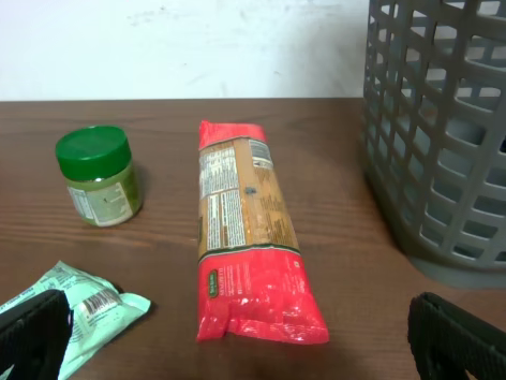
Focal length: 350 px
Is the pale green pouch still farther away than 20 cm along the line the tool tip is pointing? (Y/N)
N.

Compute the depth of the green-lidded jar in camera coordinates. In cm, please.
31.6 cm.

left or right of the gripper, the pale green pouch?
Left.

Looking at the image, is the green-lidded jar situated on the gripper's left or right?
Left.

